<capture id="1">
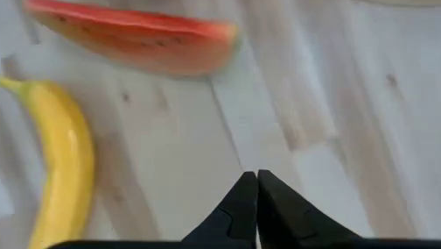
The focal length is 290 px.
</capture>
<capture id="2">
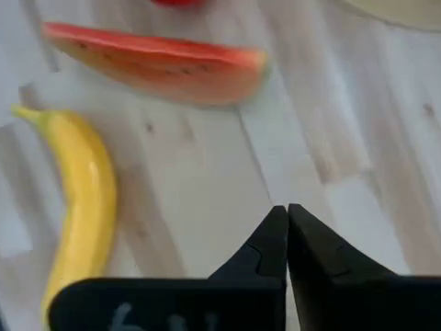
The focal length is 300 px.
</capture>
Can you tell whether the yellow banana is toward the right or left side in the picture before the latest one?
Left.
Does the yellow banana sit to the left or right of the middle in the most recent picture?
Left.
